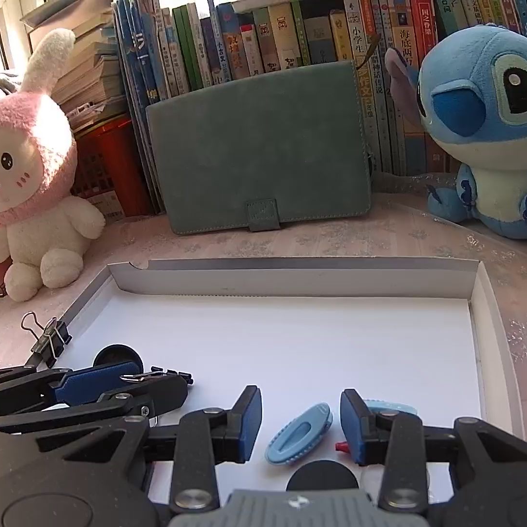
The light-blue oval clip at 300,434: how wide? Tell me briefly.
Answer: Somewhere near 0.7 inches.
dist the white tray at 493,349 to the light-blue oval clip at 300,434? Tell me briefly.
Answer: Close to 4.3 inches.
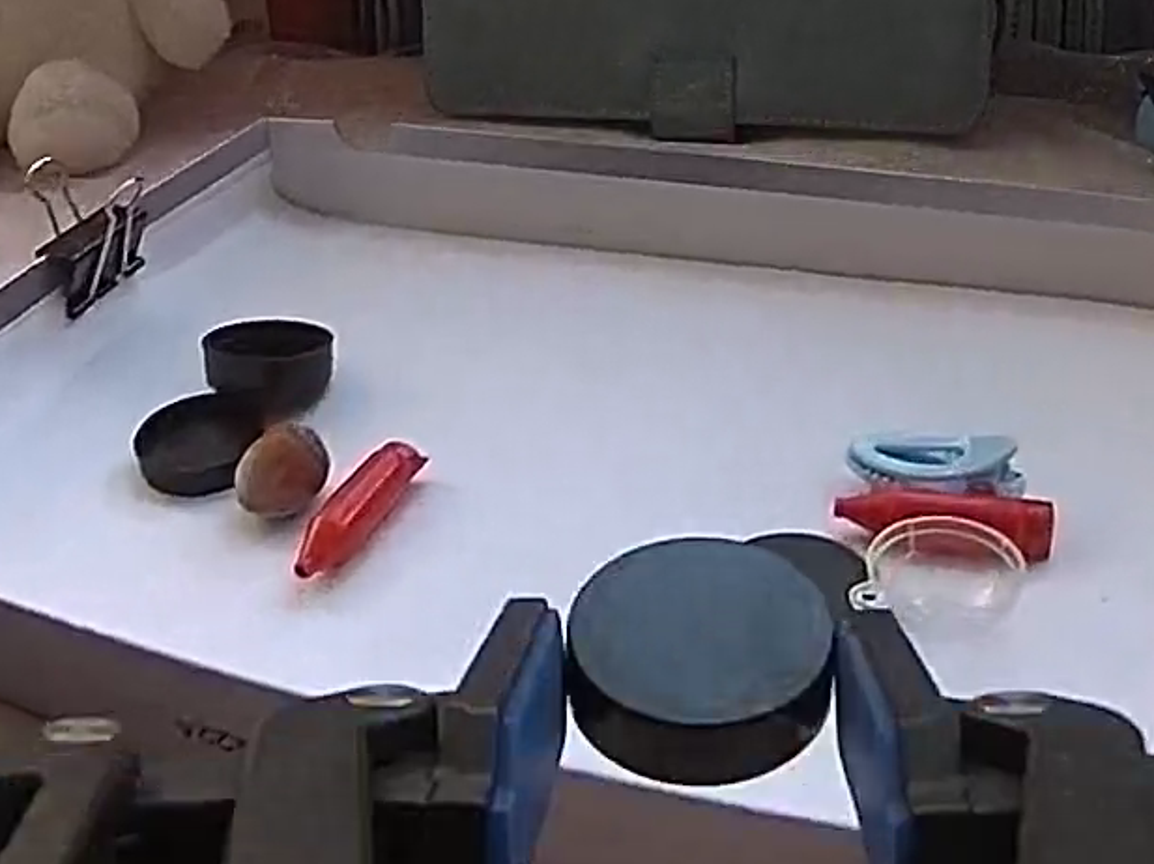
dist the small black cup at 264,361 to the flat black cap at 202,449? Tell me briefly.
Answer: Close to 1.1 inches.
